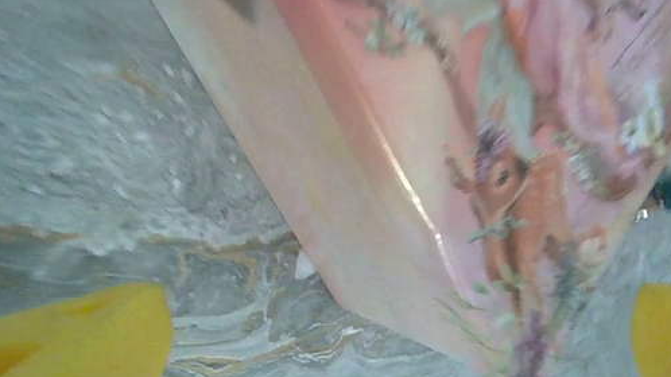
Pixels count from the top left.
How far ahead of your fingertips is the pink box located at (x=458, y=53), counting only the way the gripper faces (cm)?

Approx. 5.7 centimeters

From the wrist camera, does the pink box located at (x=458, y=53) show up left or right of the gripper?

Right

